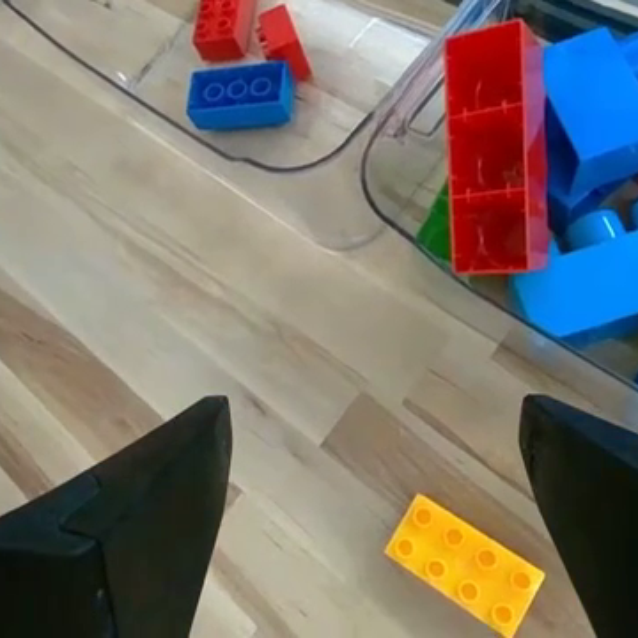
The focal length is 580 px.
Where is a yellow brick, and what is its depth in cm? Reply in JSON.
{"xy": [477, 573], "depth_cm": 25.6}
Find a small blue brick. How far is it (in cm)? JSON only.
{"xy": [240, 96], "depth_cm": 35.7}
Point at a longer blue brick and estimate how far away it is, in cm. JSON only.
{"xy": [619, 277], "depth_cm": 26.1}
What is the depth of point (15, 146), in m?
0.430
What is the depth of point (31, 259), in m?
0.393
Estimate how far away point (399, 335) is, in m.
0.317
